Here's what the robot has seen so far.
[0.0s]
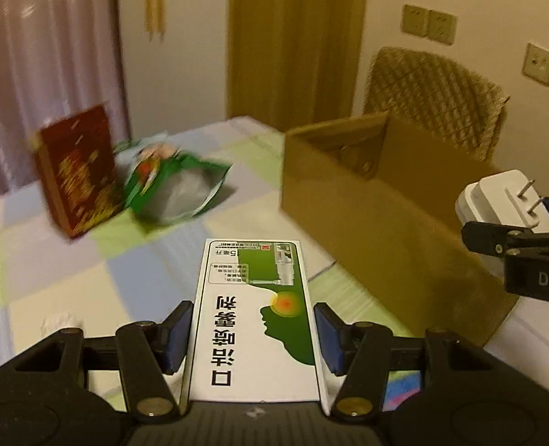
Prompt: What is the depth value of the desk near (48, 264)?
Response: around 36.2 cm

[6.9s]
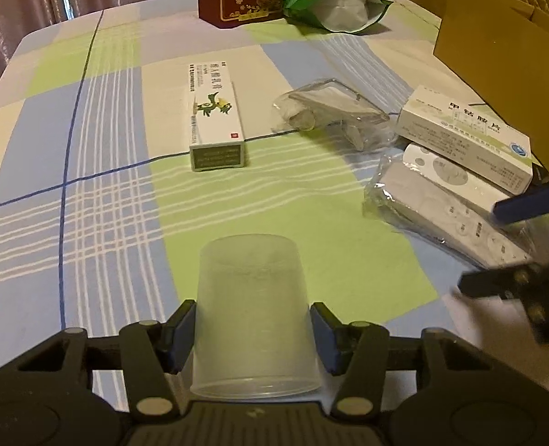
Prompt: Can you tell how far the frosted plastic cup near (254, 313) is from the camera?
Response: around 12.5 cm

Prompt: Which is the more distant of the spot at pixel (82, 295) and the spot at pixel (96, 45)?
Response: the spot at pixel (96, 45)

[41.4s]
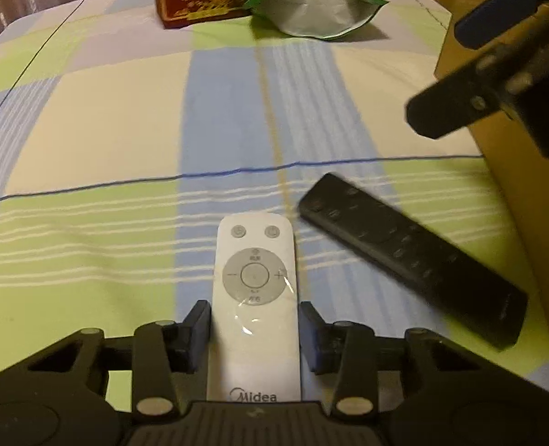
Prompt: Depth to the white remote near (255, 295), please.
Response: around 14.9 cm

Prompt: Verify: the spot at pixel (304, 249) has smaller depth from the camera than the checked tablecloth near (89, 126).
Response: yes

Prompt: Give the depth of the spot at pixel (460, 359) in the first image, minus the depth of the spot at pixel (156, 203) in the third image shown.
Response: -11.7 cm

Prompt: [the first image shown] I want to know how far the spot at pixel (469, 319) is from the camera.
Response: around 25.2 cm

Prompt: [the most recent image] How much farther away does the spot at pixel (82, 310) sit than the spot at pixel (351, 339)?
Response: around 6.4 cm

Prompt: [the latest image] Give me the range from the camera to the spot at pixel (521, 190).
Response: around 19.3 cm

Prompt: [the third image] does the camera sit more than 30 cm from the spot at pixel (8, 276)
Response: no

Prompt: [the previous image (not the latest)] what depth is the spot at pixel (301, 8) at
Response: around 37.0 cm

